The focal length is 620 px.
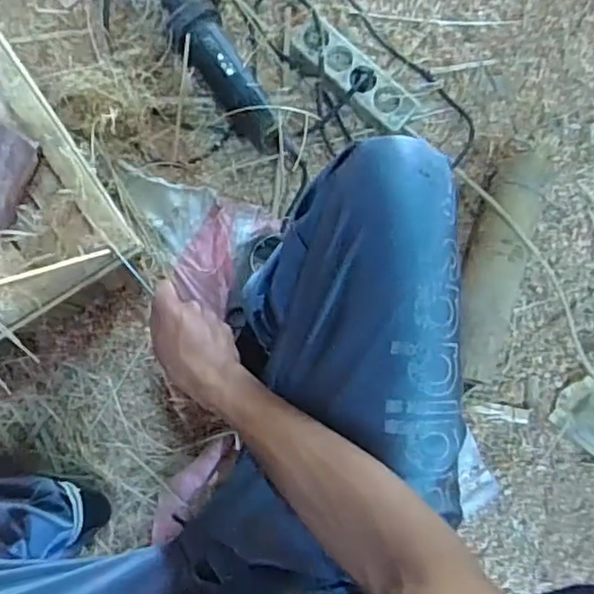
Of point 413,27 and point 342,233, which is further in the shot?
point 413,27

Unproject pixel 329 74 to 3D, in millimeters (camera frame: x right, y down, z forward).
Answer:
(42, -314, 907)

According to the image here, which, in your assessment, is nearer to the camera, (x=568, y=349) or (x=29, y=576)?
(x=29, y=576)

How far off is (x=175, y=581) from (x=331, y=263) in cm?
27.5

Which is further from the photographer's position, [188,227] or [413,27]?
[413,27]

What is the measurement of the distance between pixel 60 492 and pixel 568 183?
851 millimetres

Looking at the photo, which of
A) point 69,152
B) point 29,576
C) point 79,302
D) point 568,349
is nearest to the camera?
point 29,576

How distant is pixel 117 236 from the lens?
1.977ft

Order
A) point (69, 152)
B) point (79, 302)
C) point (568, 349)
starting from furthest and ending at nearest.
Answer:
point (568, 349)
point (79, 302)
point (69, 152)

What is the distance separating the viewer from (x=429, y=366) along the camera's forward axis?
46.4cm

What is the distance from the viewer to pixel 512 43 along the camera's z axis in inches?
38.46

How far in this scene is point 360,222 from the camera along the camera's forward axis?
477 millimetres

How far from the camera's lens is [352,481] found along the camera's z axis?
413mm

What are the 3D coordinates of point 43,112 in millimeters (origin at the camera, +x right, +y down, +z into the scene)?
(-244, -176, 587)

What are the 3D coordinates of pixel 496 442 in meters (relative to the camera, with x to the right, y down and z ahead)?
(0.284, 0.212, 0.912)

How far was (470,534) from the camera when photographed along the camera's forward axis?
0.913 metres

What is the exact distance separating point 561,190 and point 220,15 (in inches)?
22.62

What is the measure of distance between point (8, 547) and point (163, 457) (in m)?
0.271

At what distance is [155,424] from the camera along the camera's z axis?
2.808 feet

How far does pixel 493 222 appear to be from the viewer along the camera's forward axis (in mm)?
883

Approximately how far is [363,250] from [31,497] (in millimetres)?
481

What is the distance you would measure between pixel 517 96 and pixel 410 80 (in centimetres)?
16.3

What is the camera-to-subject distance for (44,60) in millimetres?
858
